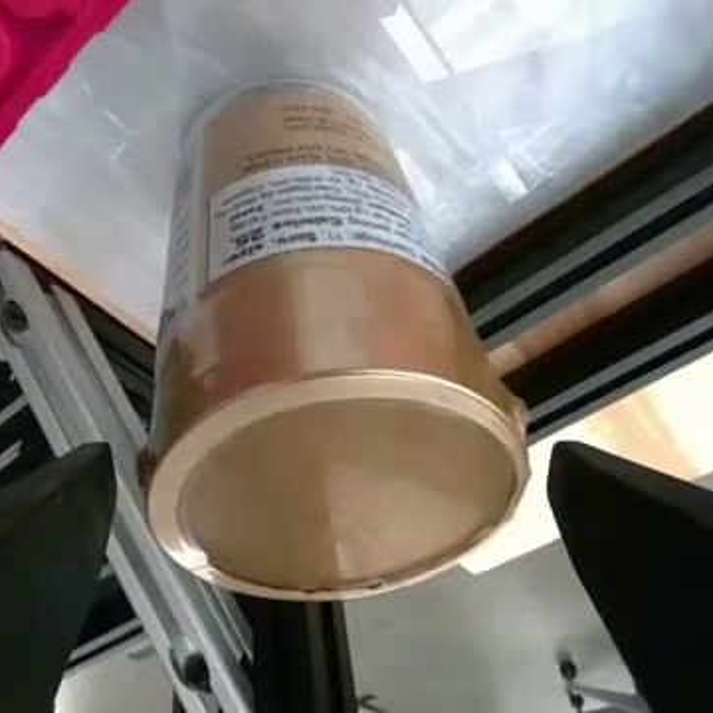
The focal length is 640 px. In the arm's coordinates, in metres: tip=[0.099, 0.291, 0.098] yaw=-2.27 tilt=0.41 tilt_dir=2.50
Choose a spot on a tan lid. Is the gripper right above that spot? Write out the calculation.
Tan lid: at (343, 476)
Where the gripper would land: (341, 466)
Error right in the picture ≈ 0.000 m
Error up in the picture ≈ 0.005 m
Picture right, in the arm's axes = (cos(yaw), sin(yaw)) = (cos(-2.27), sin(-2.27)) = (-0.644, -0.765)
Picture up, in the arm's axes = (-sin(yaw), cos(yaw)) = (0.765, -0.644)
Move = error right · picture right + error up · picture up = 0.000 · (-0.644, -0.765) + 0.005 · (0.765, -0.644) = (0.004, -0.003) m
Goal = tip + move = (0.099, 0.291) + (0.004, -0.003) = (0.103, 0.288) m
Distance to move = √(0.004² + (-0.003)²) = 0.005 m
Lined up (within 0.02 m)? 0.005 < 0.02, so yes
